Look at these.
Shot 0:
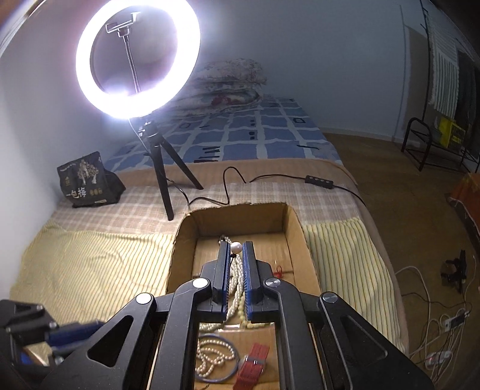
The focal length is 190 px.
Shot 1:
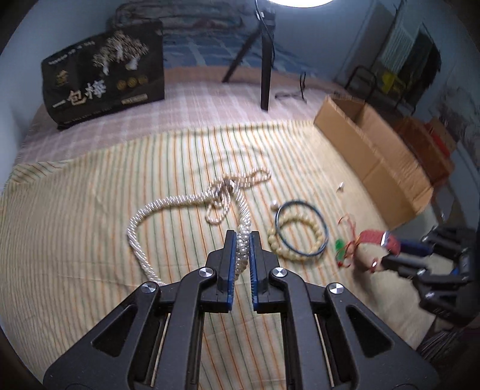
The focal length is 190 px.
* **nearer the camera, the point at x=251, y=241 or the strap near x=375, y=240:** point at x=251, y=241
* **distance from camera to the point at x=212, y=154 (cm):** 23
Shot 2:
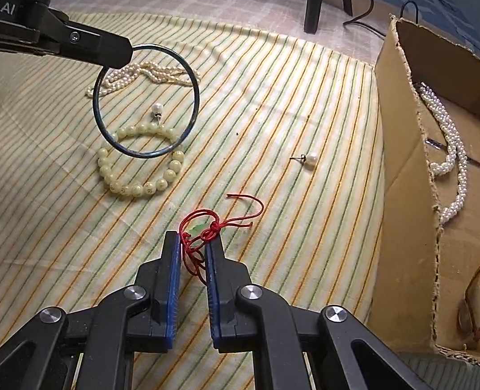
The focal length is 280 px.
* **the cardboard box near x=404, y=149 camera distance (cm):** 14
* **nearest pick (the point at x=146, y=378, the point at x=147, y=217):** point at x=146, y=378
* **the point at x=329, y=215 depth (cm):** 16
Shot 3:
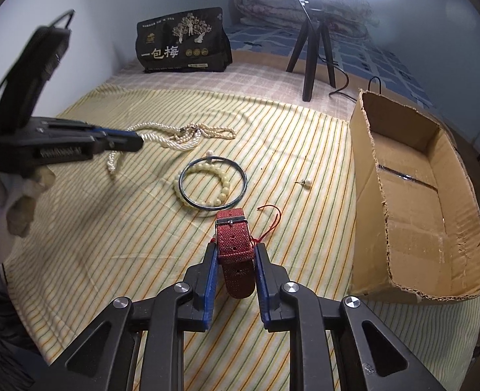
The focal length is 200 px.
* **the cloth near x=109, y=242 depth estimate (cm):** 18
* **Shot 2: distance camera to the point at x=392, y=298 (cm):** 12
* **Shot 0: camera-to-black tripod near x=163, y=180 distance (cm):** 36
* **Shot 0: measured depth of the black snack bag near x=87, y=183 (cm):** 40
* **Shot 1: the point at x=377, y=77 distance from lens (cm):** 139
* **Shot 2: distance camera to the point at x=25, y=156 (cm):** 17
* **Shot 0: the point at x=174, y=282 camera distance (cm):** 21
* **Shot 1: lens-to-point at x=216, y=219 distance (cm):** 19
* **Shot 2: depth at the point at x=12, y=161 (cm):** 16
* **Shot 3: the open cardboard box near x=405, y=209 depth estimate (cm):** 18
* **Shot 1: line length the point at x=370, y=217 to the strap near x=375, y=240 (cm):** 11
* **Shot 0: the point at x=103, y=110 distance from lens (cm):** 26
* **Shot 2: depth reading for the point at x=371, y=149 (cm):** 19
